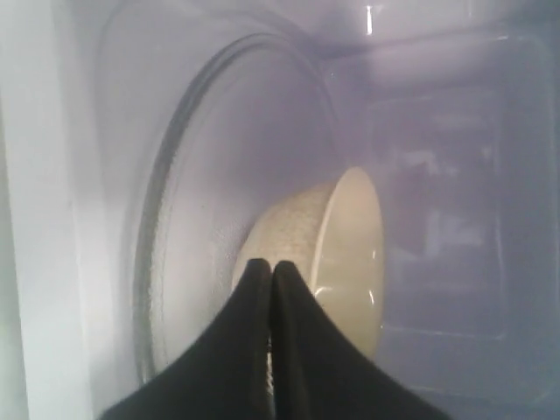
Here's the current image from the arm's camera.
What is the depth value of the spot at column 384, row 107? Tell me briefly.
0.406 m or so.
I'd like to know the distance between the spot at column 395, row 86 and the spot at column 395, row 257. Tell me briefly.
Best guess: 0.159 m.
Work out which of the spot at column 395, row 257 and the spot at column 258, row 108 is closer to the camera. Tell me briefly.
The spot at column 258, row 108.
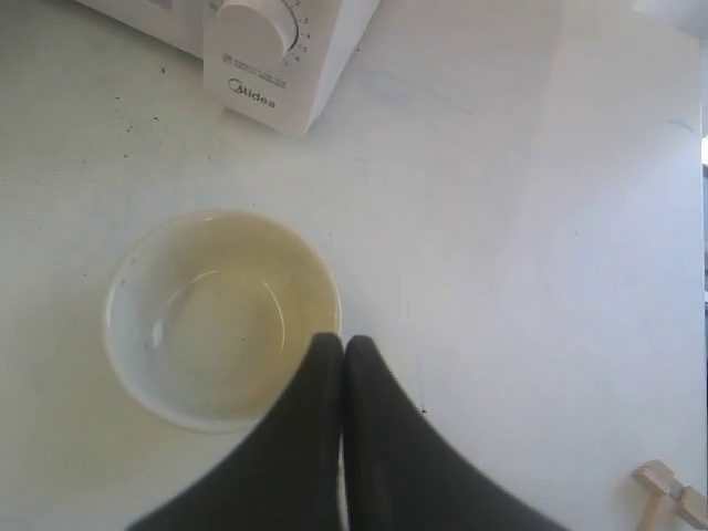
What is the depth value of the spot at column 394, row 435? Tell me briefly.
0.081 m or so.
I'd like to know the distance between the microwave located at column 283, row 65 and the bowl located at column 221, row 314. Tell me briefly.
Best guess: 0.169 m.
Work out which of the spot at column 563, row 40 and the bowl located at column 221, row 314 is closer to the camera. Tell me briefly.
The bowl located at column 221, row 314.
